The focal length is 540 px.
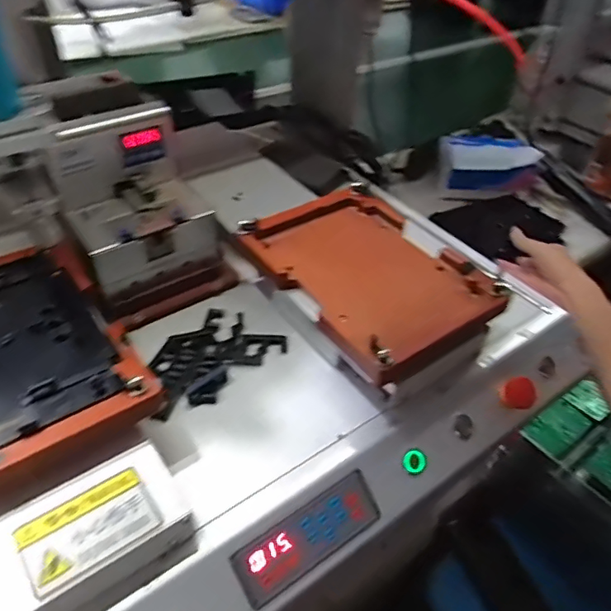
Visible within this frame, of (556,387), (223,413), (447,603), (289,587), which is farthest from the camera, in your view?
(447,603)

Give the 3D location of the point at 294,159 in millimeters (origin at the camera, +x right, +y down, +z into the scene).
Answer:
(-14, -188, 692)

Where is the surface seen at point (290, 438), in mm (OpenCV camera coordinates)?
(-12, 107, 433)

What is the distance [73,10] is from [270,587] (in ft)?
3.67

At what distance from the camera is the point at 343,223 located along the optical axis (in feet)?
1.79

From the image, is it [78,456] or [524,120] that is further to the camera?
[524,120]

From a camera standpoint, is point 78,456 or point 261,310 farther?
point 261,310

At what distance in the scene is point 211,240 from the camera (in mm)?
550

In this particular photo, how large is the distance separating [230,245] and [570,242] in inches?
21.23

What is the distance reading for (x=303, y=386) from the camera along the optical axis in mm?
472

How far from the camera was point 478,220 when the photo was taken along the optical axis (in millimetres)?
824

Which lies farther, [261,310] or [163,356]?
[261,310]

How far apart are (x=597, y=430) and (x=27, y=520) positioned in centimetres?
70.3

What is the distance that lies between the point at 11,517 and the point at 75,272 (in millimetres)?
205

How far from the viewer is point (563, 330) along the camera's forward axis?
518 millimetres

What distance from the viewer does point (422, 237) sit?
64.1 centimetres

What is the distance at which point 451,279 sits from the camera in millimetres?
498

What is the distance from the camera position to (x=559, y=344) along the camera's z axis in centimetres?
51.5

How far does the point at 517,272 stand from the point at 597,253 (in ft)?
0.73

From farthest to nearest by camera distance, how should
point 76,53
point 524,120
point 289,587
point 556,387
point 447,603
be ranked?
point 76,53 > point 524,120 > point 447,603 > point 556,387 > point 289,587

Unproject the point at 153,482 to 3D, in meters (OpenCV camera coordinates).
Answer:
(-0.103, 0.120, 0.365)

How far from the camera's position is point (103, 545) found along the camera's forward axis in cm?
33.3

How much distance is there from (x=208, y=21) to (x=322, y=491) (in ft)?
4.94
